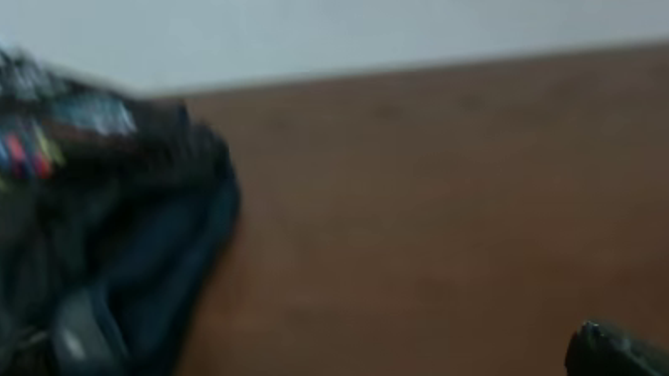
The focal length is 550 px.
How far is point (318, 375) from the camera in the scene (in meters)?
0.30

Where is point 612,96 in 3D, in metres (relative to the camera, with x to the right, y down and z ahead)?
(0.291, -0.097, 0.574)

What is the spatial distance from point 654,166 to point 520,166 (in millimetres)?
111

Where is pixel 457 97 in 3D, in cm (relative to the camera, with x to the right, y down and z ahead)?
(12.9, -9.6, 57.6)

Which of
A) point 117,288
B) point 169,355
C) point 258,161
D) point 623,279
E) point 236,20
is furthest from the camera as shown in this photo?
point 236,20

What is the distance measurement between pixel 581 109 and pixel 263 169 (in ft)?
1.07

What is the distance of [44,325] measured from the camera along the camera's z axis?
231mm

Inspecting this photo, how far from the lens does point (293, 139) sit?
0.51 metres

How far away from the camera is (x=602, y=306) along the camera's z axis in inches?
13.40

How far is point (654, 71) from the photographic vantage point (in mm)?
624

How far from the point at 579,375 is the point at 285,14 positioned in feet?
1.74

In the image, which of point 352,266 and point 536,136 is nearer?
point 352,266

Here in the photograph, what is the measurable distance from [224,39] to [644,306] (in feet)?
1.47

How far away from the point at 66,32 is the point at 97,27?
0.103 feet

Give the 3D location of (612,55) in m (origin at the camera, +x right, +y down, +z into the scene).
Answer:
(0.338, -0.161, 0.663)

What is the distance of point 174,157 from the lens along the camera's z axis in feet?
1.13

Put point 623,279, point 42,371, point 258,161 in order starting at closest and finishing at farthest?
point 42,371, point 623,279, point 258,161

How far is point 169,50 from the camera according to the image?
56.3 centimetres

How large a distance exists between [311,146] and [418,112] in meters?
0.12

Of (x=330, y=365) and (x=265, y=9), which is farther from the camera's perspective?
(x=265, y=9)

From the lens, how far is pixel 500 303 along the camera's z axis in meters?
0.34

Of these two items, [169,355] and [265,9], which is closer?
[169,355]

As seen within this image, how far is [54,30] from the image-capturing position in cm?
52.5
